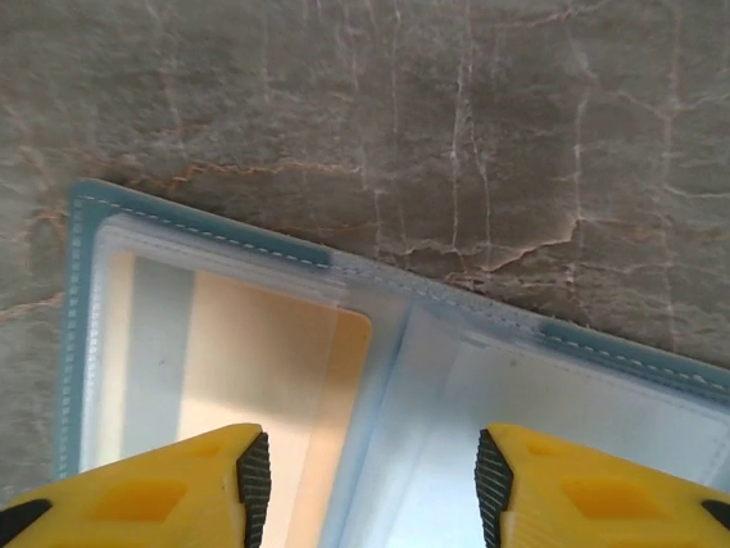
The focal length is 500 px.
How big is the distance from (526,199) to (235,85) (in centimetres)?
6.0

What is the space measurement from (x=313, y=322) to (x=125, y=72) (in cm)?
6.4

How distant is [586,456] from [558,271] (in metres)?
0.034

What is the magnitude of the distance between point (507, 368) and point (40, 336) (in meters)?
0.113

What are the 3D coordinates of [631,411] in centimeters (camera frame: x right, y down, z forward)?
(5.1, 2.6, 9.5)

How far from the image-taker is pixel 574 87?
0.084 m

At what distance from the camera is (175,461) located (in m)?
0.075

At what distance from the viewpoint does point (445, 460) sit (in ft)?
0.343

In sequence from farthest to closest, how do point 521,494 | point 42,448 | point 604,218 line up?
1. point 42,448
2. point 604,218
3. point 521,494

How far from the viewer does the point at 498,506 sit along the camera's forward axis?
0.266 feet

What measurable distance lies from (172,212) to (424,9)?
0.064 meters

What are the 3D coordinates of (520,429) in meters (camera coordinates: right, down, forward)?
(0.027, 0.026, 0.086)

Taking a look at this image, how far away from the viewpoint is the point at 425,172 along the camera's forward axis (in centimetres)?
9.4

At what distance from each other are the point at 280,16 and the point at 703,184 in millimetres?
81

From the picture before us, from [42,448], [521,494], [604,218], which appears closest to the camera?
[521,494]

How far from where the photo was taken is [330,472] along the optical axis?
11.0 cm

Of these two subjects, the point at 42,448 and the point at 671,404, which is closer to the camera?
the point at 671,404

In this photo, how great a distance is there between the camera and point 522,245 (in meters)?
0.095

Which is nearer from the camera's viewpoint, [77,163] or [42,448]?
[77,163]

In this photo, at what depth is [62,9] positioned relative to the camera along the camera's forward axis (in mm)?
99

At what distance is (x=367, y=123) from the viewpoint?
0.094 meters

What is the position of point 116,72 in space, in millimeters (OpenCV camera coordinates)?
(-51, -41, 101)
